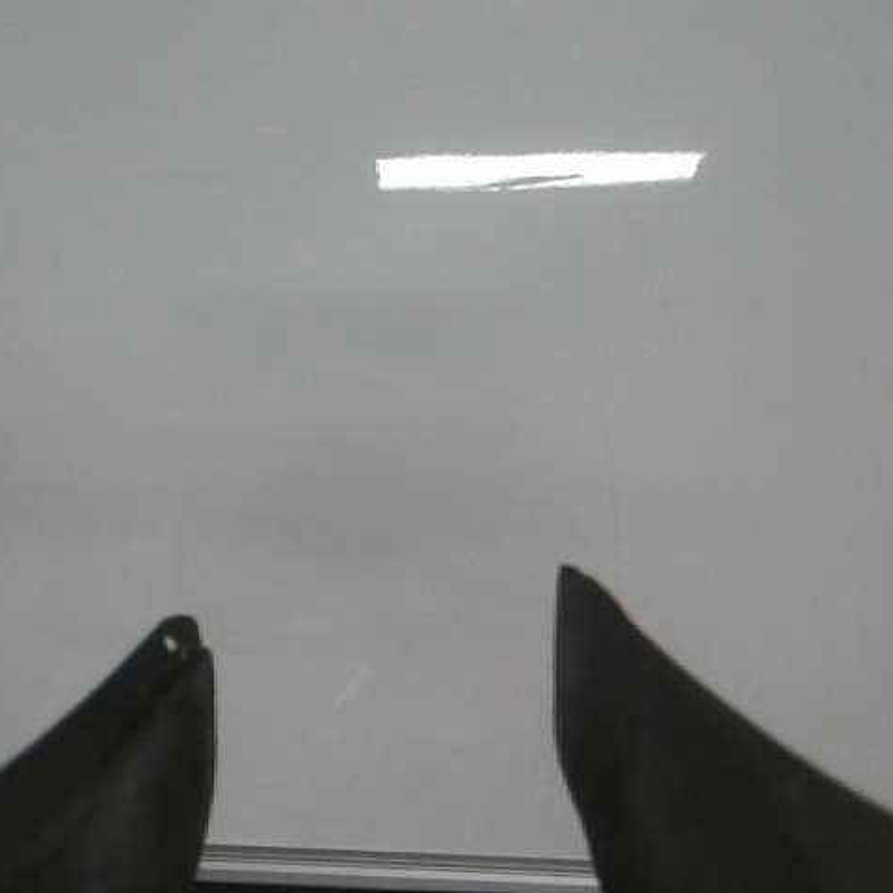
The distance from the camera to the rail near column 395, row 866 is forty-one centimetres.
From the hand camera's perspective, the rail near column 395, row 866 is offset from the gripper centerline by twenty-six centimetres down.
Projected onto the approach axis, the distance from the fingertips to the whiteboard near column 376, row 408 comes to twenty-six centimetres.
